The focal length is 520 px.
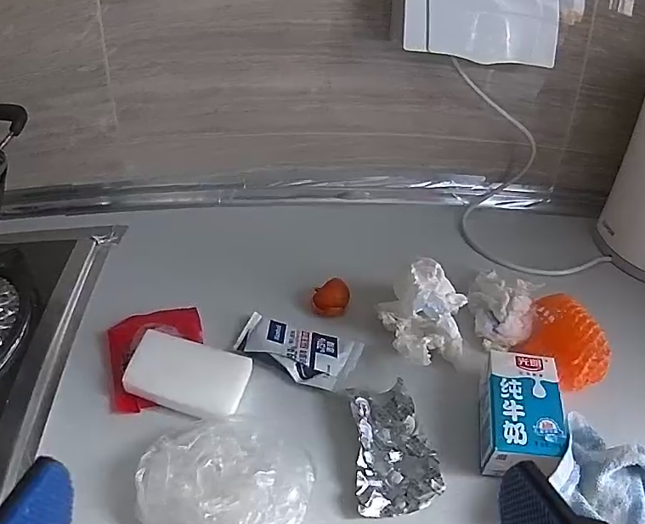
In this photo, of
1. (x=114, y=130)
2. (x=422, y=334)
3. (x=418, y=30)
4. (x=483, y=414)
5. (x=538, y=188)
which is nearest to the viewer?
(x=483, y=414)

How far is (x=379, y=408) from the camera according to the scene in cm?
42.9

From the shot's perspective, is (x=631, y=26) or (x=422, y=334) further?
(x=631, y=26)

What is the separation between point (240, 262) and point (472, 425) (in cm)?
30.5

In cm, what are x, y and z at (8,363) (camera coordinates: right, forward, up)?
(-30.4, 43.5, -9.2)

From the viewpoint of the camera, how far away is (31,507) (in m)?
0.08

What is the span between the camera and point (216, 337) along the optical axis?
0.49 meters

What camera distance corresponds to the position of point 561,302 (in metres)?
0.47

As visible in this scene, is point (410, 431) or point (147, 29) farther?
point (147, 29)

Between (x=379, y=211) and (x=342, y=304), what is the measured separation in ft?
0.67

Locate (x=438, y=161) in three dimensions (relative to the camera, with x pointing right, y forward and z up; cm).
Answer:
(15.5, 67.7, 13.5)

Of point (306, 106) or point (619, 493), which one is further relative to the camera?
point (306, 106)

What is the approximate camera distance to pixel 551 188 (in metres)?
0.71

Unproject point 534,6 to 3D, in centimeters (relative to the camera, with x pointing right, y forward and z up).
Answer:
(24.0, 50.5, 29.2)

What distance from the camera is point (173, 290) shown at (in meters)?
0.54

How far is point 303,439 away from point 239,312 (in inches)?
6.48

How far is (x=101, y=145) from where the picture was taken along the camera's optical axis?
62.2cm

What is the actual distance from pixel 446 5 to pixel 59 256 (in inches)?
20.44

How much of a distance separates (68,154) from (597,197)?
0.75 meters

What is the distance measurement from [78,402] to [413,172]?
1.621ft

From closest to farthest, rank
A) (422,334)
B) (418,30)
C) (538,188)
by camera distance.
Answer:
(422,334)
(418,30)
(538,188)

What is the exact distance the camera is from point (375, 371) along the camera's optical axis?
1.517 feet

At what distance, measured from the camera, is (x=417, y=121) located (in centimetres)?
63.9
